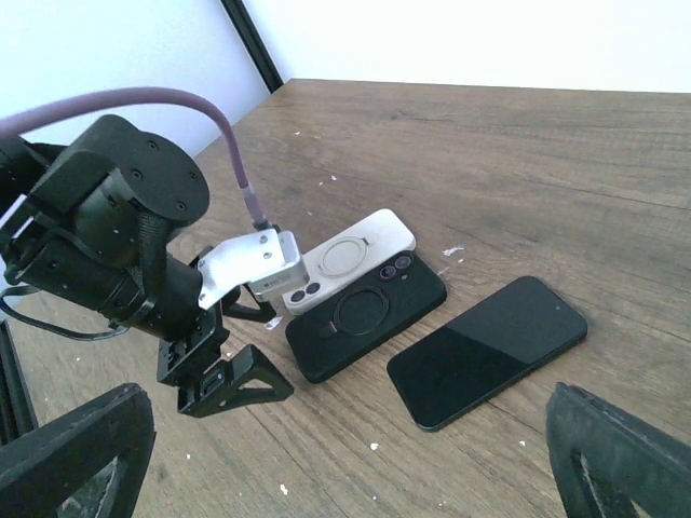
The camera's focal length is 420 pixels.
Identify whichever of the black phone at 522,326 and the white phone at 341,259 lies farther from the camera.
the white phone
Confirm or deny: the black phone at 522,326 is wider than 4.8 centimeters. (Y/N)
Y
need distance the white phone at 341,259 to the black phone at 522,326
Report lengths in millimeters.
196 millimeters
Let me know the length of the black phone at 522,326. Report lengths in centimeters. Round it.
15 centimeters
